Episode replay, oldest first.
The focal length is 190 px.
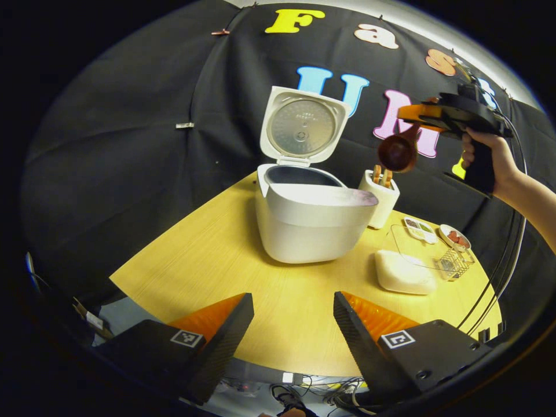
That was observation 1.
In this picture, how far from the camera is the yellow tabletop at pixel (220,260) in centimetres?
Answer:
Around 37.4cm.
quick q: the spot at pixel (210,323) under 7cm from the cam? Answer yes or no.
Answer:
No.
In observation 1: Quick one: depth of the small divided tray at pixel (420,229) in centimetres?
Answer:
Around 60.2cm.
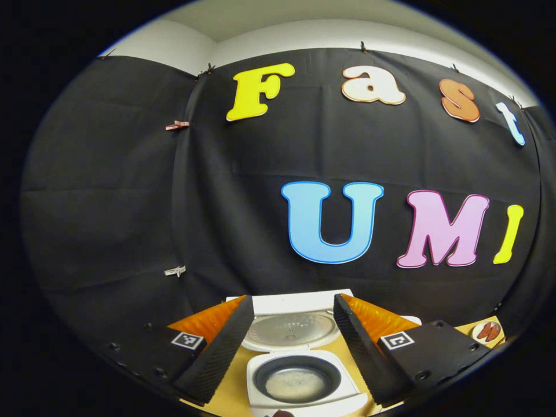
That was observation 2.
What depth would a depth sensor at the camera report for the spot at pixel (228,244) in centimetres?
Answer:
Around 67.6cm.
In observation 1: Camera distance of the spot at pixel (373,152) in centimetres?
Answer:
Around 71.8cm.
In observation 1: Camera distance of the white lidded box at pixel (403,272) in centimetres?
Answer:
Around 32.1cm.
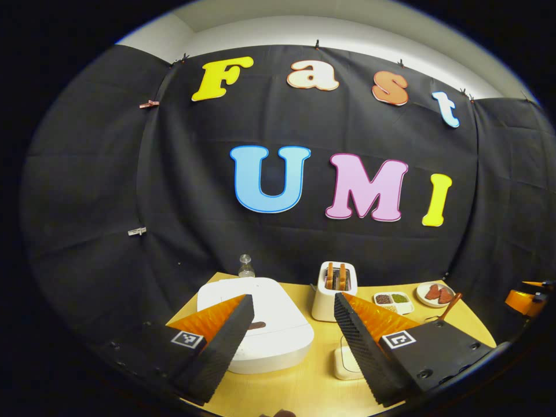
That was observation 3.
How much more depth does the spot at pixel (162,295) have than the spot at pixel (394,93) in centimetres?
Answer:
Around 16.6cm.
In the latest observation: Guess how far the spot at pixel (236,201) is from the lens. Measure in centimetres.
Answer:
Around 77.0cm.
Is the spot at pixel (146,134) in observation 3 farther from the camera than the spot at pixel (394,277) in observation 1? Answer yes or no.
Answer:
Yes.
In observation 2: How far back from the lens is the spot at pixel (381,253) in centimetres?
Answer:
Around 51.1cm.
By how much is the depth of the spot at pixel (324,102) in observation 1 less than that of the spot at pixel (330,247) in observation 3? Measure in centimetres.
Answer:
31.8cm.
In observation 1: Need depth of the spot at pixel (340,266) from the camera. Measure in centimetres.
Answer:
Around 40.3cm.
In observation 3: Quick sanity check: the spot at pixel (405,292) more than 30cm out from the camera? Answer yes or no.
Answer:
Yes.
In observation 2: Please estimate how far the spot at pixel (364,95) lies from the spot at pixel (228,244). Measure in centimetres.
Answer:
Around 81.0cm.
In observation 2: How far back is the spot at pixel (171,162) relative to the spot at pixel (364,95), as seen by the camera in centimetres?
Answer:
Around 19.4cm.
